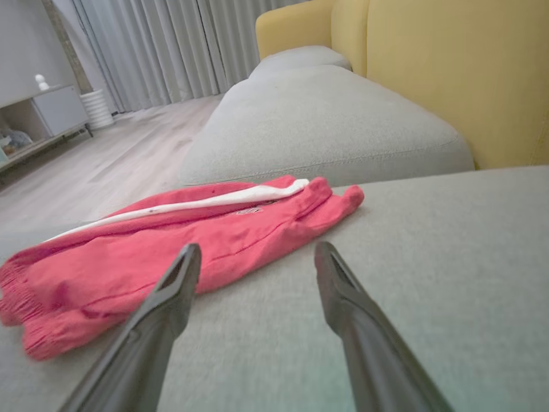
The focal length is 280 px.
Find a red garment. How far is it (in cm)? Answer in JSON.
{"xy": [76, 281], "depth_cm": 18.5}
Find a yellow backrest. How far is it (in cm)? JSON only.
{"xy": [506, 63], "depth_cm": 40.0}
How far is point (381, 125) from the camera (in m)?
0.508
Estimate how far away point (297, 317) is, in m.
0.176
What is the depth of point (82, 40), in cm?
307.6
